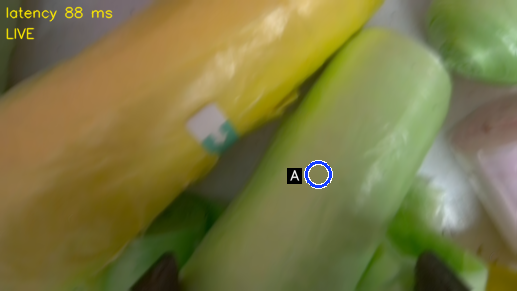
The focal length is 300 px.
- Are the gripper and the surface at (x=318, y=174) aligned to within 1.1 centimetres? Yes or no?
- no
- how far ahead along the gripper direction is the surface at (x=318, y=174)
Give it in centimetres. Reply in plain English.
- To be level with the surface at (x=318, y=174), the gripper must still advance 1.3 centimetres.
